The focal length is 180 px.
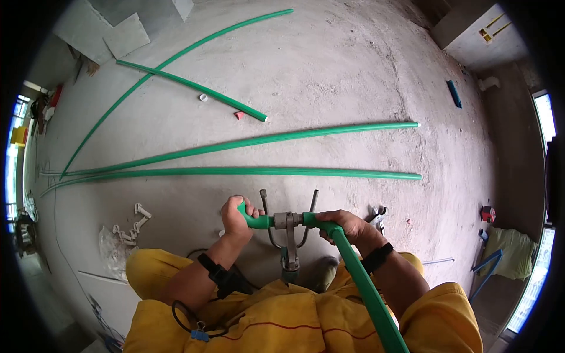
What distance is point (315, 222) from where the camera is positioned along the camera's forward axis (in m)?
0.408

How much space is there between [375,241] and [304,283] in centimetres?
35.4

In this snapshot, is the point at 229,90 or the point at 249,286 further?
the point at 229,90

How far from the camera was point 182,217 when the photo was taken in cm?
62.7

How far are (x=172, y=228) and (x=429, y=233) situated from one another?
3.818 feet

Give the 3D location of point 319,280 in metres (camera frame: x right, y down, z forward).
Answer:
(0.132, 0.374, 0.566)

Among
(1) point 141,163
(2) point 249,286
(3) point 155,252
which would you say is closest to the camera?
(3) point 155,252

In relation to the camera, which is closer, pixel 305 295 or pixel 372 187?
pixel 305 295

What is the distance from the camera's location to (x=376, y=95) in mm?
652

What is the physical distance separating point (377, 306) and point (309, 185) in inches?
19.28

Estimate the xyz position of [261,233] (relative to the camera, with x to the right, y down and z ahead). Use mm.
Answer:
(-75, 204, 624)

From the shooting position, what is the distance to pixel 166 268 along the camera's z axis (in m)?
0.304

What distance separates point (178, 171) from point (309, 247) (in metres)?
0.578

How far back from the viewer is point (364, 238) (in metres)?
0.344

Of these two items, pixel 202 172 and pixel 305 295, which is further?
pixel 202 172

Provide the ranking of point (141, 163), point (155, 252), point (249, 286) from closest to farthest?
1. point (155, 252)
2. point (249, 286)
3. point (141, 163)

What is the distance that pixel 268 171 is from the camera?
0.643 metres

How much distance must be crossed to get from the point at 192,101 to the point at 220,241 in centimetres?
58.8

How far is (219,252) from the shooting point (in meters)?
0.324

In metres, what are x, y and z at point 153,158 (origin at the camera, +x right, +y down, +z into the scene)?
(-0.549, -0.080, 0.632)

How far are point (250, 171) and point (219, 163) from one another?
120 mm

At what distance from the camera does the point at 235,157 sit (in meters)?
0.635

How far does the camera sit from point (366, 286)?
0.662ft
